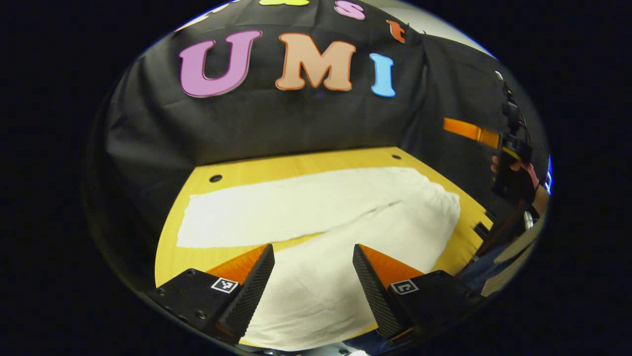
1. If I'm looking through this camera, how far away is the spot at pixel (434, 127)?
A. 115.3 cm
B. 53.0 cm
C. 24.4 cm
B
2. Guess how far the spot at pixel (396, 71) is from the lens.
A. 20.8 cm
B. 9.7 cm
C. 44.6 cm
C
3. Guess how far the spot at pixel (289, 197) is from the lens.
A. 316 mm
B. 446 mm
B
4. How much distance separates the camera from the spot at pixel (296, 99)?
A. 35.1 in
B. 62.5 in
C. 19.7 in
C
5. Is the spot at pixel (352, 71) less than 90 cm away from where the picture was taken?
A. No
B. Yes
B
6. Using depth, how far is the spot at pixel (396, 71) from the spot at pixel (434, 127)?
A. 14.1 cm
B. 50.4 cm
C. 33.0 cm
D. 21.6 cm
C
